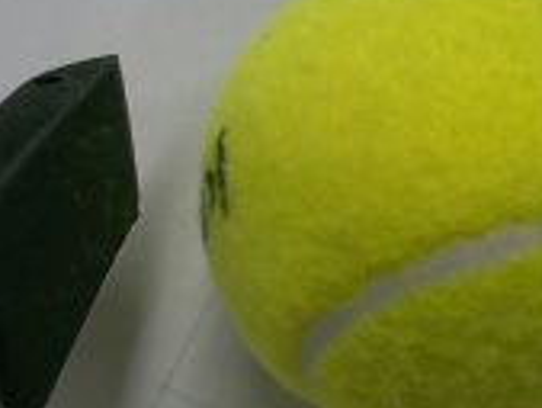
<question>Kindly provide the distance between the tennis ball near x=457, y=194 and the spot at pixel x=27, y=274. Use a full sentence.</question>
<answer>The actual distance between the tennis ball near x=457, y=194 and the spot at pixel x=27, y=274 is close to 45 mm.</answer>
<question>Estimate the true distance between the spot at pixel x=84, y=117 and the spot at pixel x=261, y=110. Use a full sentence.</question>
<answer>As the crow flies, the spot at pixel x=84, y=117 to the spot at pixel x=261, y=110 is 25 mm.</answer>
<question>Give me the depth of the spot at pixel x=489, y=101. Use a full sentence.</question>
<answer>The camera is separated from the spot at pixel x=489, y=101 by 65 mm.</answer>
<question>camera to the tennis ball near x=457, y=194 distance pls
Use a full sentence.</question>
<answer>The distance between the lens and the tennis ball near x=457, y=194 is 64 mm.</answer>
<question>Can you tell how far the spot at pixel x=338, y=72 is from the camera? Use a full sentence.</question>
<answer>The spot at pixel x=338, y=72 is at a depth of 69 mm.</answer>
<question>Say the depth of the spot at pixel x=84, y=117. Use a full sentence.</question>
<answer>Measured from the camera, the spot at pixel x=84, y=117 is 87 mm away.</answer>
